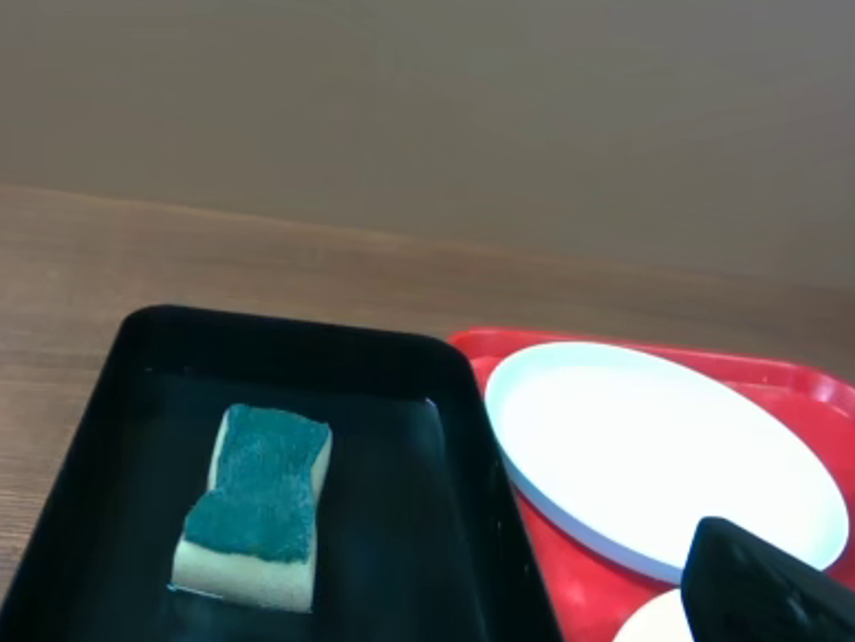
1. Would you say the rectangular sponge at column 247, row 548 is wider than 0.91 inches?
yes
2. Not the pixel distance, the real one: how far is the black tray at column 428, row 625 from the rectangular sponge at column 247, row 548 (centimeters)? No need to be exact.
8 centimeters
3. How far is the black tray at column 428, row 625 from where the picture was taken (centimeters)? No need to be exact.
29 centimeters
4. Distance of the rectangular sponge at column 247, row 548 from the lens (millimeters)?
271 millimeters
